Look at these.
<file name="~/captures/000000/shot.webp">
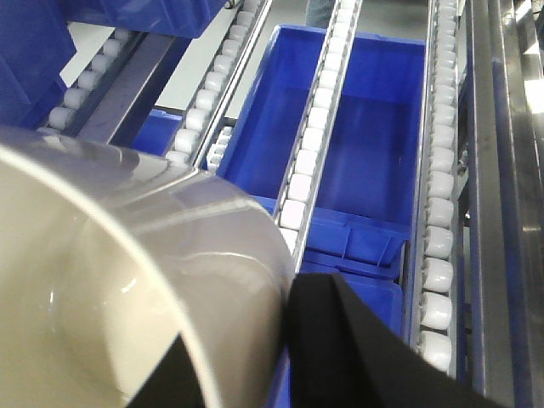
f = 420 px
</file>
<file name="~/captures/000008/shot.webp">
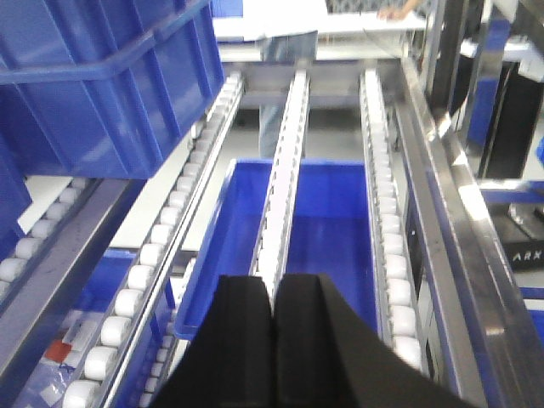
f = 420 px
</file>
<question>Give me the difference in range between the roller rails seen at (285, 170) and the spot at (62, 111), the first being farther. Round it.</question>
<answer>0.11 m</answer>
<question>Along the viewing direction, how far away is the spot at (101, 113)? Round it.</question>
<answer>0.53 m</answer>
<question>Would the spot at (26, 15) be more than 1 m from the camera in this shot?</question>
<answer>No</answer>
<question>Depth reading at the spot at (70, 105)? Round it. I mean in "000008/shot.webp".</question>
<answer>0.54 m</answer>
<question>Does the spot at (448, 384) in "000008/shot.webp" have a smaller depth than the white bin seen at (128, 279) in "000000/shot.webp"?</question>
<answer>No</answer>
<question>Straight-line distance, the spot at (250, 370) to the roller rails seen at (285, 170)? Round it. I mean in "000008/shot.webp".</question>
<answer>0.58 m</answer>
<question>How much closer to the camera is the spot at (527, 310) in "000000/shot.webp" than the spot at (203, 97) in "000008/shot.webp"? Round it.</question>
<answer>0.40 m</answer>
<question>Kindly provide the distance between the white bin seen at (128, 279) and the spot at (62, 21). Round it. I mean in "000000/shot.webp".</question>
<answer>0.51 m</answer>
